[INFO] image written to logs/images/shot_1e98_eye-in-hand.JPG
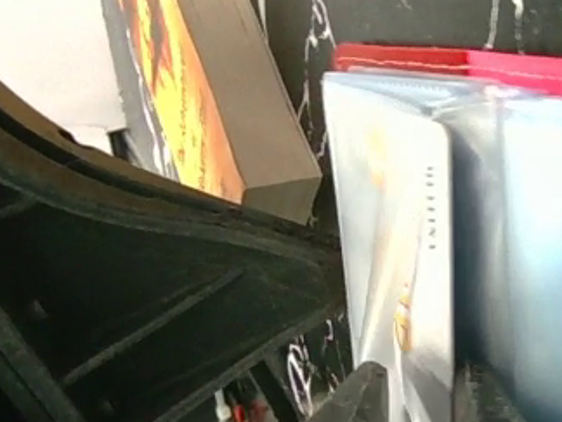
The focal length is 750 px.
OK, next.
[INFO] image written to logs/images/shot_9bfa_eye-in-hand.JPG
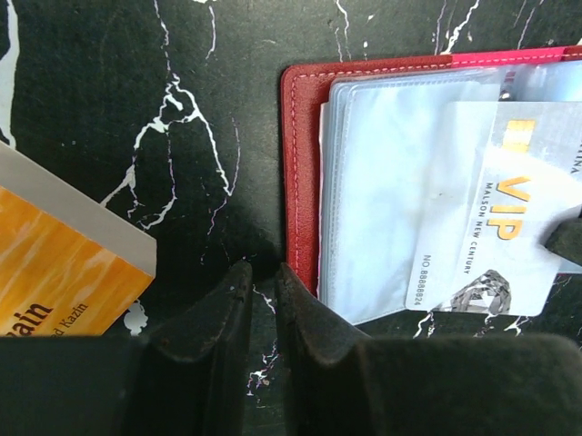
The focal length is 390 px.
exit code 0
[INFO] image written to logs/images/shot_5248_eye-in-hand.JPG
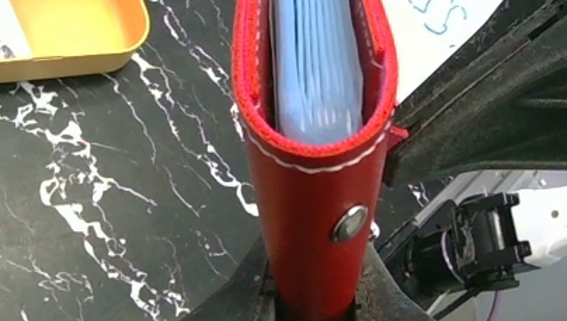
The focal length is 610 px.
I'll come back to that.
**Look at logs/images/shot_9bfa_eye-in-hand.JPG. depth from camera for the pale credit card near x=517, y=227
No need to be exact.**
~0.15 m

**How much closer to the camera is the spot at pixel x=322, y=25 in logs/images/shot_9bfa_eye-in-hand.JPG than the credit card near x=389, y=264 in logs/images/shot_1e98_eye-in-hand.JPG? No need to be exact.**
0.03 m

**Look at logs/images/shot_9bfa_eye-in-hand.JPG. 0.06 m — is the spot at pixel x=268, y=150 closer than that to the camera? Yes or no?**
no

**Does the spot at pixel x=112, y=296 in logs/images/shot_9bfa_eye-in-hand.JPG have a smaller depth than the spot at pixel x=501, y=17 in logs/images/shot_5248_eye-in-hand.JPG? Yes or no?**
yes

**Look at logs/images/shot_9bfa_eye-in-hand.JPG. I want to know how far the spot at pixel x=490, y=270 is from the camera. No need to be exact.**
~0.16 m

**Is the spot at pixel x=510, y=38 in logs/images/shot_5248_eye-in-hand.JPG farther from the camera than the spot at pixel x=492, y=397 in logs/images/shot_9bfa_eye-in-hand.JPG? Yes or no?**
yes

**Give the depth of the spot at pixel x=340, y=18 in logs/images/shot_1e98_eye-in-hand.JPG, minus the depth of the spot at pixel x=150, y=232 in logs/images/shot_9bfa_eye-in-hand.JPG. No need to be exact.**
0.06 m

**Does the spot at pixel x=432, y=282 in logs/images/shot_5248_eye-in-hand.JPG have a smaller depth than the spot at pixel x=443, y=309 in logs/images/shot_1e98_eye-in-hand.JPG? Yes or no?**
no

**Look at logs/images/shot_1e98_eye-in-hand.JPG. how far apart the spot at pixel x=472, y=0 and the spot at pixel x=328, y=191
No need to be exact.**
~0.10 m

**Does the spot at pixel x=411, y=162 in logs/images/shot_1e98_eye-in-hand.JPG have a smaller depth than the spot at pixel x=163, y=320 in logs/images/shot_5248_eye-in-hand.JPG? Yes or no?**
yes

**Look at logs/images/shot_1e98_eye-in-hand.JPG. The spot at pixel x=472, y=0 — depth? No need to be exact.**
~0.13 m

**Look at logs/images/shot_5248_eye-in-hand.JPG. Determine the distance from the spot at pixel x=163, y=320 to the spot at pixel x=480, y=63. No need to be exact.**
~0.40 m

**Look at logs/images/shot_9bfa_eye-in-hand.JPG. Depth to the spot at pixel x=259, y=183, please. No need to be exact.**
~0.13 m

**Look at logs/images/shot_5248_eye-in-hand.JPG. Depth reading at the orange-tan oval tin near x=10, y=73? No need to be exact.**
~0.47 m

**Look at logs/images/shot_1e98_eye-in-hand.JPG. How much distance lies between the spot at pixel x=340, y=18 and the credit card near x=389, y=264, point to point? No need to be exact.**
~0.07 m

